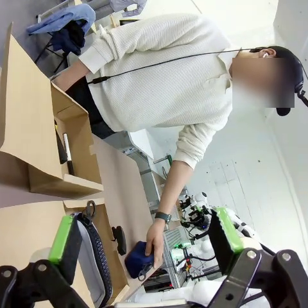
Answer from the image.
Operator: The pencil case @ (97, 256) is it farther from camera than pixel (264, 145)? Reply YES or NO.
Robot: NO
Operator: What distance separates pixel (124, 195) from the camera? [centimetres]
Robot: 92.8 cm
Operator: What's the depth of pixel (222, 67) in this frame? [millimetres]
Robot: 790 mm
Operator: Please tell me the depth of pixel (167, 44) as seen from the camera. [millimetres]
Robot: 745 mm
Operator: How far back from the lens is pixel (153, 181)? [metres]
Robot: 2.407 m
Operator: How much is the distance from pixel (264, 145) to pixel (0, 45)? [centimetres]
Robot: 370.5 cm
